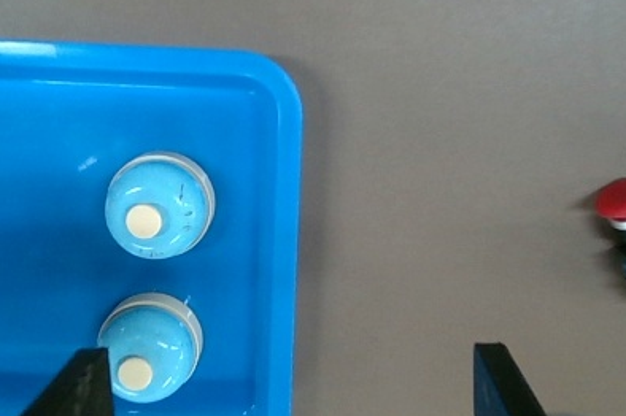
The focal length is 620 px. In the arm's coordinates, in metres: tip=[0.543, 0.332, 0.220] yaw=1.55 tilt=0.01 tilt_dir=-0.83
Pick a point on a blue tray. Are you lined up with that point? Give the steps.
Blue tray: pixel (16, 272)
Where the gripper would land: (313, 185)
Offset right in the image ≈ -0.189 m
Offset up in the image ≈ -0.053 m
Image right, in the arm's axes = (cos(yaw), sin(yaw)) = (cos(1.55), sin(1.55)) = (0.021, 1.000)
Image up, in the arm's axes = (-sin(yaw), cos(yaw)) = (-1.000, 0.021)
Move = offset right × image right + offset up × image up = -0.189 × (0.021, 1.000) + (-0.053) × (-1.000, 0.021) = (0.049, -0.190) m
Target = tip + move = (0.543, 0.332) + (0.049, -0.190) = (0.592, 0.142) m
Length of the move = √(0.049² + (-0.190)²) = 0.196 m
Lined up (within 0.02 m)? 0.196 ≥ 0.02, so no
